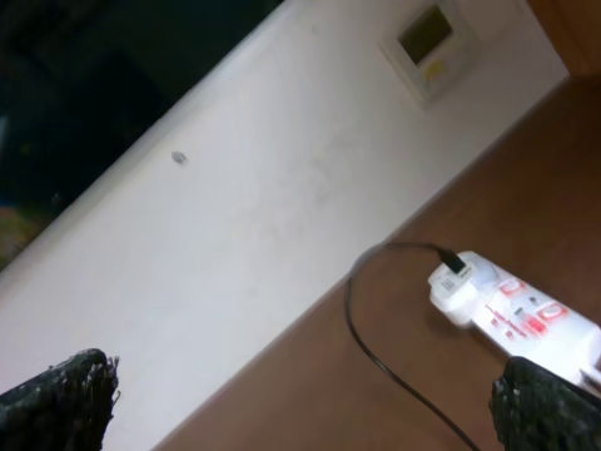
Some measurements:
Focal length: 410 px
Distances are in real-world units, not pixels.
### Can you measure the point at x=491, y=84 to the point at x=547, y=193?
Straight line: 248 mm.

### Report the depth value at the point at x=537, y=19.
That's 644 mm.

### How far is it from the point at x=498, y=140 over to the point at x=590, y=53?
About 181 mm, straight-line.

